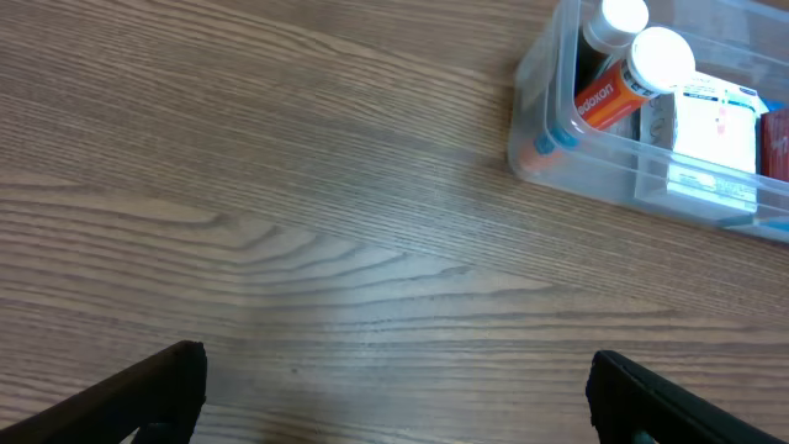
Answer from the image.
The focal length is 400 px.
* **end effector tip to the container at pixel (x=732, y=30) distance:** 0.354 meters
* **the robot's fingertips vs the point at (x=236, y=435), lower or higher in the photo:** higher
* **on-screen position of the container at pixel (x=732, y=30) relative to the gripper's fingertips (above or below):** above
